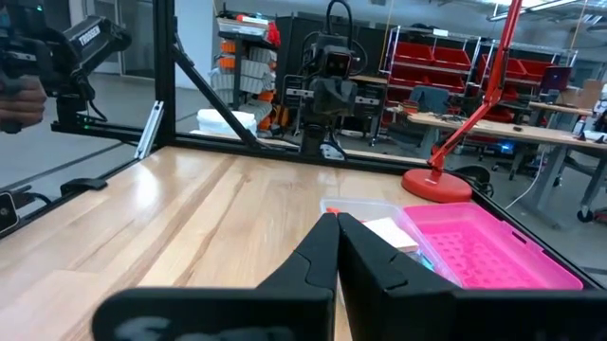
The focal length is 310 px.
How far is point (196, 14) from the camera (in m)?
4.648
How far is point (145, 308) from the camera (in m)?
0.036
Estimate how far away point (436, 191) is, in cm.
62.0
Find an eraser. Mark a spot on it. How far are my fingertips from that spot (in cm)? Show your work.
Where the fingertips would meet: pixel (335, 223), depth ~ 10.9 cm
Eraser: pixel (384, 227), depth ~ 40.5 cm
Forward = object depth - fingertip depth = 40.5 - 10.9 = 29.6 cm
Right of the fingertips ~ 9.4 cm
Down from the fingertips ~ 5.6 cm
Distance = sqrt(forward**2 + right**2 + down**2) = sqrt(29.6**2 + 9.4**2 + 5.6**2) = 31.6 cm
